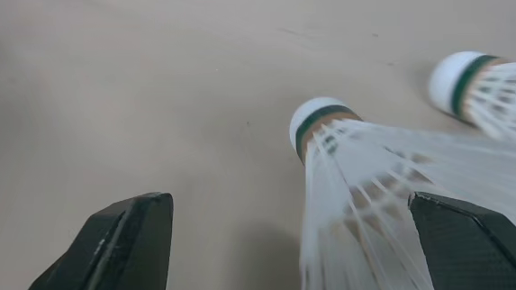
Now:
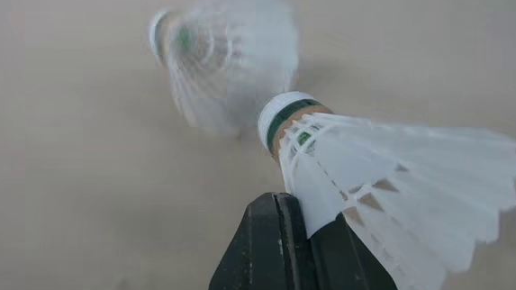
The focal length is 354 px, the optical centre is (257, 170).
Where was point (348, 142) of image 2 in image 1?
moved
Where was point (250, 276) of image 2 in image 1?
on the gripper
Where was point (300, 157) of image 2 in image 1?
moved
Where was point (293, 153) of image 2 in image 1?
moved
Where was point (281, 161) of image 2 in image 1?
moved
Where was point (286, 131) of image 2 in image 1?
moved
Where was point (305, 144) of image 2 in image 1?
moved
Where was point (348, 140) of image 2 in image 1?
moved
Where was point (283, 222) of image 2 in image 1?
on the gripper
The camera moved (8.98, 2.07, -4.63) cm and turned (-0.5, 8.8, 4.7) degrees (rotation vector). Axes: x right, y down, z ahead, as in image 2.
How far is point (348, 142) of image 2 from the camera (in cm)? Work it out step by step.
In image 1: it moved, so can't triangulate
Depth ≈ 10.4 cm
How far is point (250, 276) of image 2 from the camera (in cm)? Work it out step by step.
In image 1: it moves with the camera, so can't triangulate
Depth ≈ 6.2 cm
